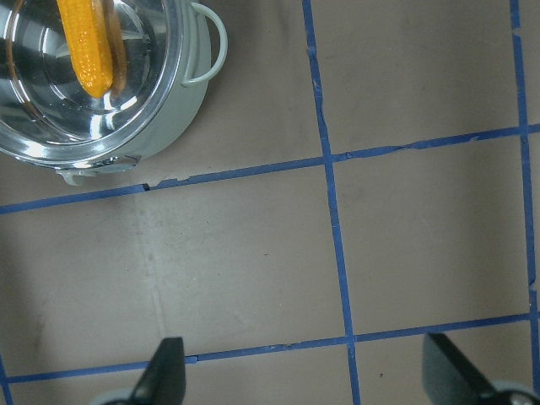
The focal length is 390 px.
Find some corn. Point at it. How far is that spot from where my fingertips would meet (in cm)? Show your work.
Where the fingertips would meet: at (301, 346), depth ≈ 16.0 cm
Corn: at (83, 18), depth ≈ 38.4 cm
Forward = object depth - fingertip depth = 38.4 - 16.0 = 22.4 cm
Right of the fingertips ≈ -20.1 cm
Down from the fingertips ≈ -23.9 cm
Total distance = √(forward² + right² + down²) = √(22.4² + (-20.1)² + (-23.9)²) = 38.4 cm
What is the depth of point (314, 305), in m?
0.51
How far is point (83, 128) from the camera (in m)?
0.41
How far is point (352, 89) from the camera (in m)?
0.47
